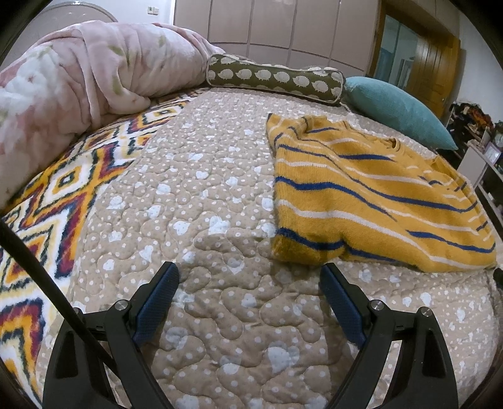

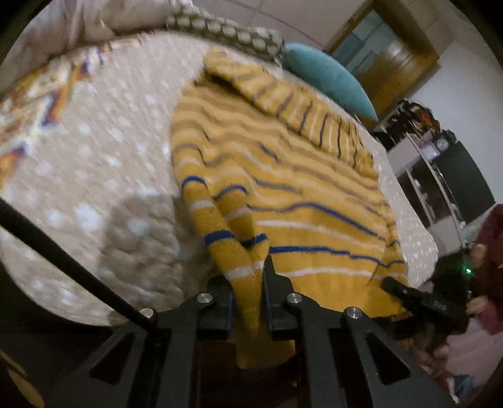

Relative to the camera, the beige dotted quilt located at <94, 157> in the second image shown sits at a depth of eleven centimetres.
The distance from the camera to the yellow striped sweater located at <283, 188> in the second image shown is nineteen centimetres.
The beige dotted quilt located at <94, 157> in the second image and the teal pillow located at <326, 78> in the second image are sixty-eight centimetres apart.
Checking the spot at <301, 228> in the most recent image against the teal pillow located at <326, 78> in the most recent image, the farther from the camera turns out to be the teal pillow located at <326, 78> in the most recent image.
